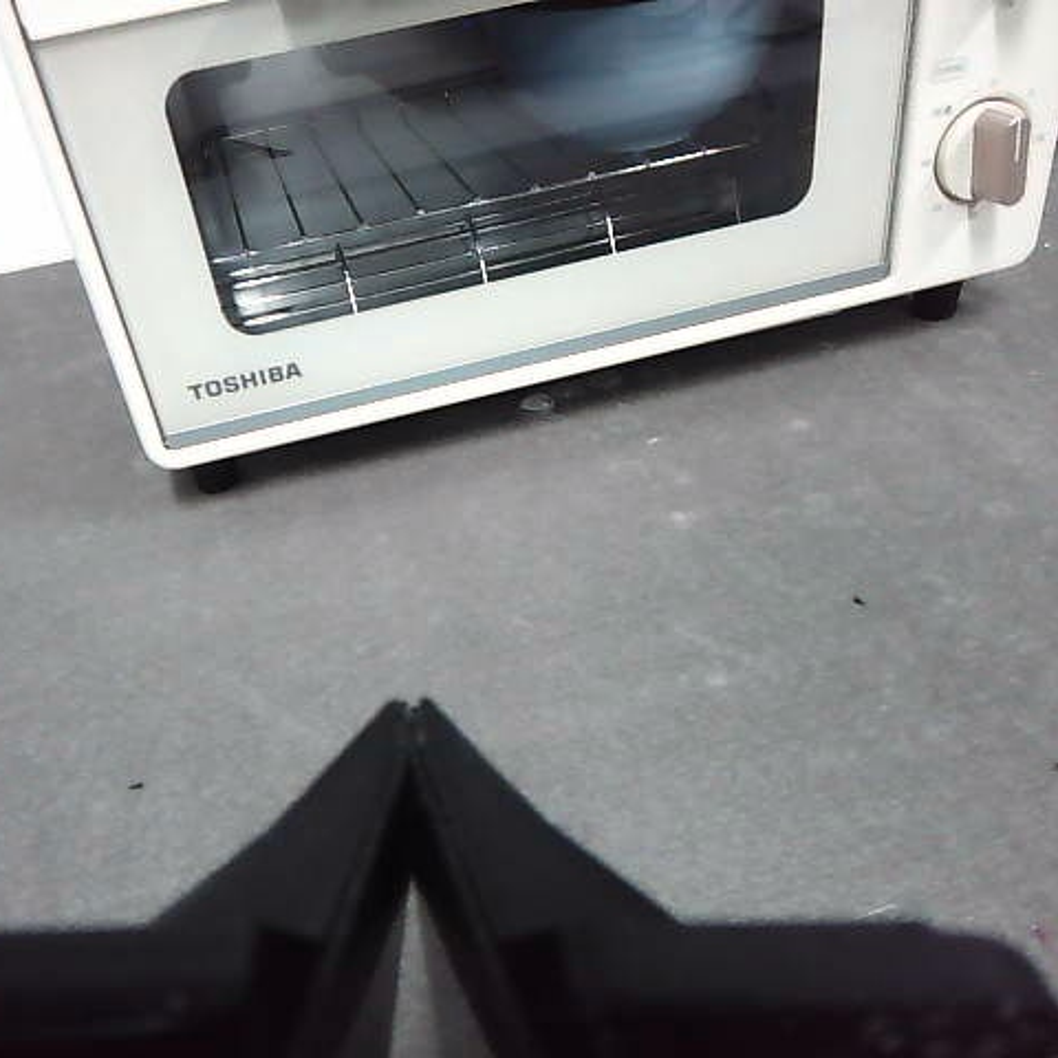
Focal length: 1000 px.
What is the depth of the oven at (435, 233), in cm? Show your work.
Physical size ≈ 36.5 cm
Opposite edges: (71, 233), (1037, 233)
Apparent size = 1037 - 71 = 966 px
Depth = focal length * physical size / apparent size = 1000 * 36.5 / 966 = 37.8 cm
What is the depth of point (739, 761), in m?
0.255
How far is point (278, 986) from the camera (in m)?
0.061
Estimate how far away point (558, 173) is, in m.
0.348
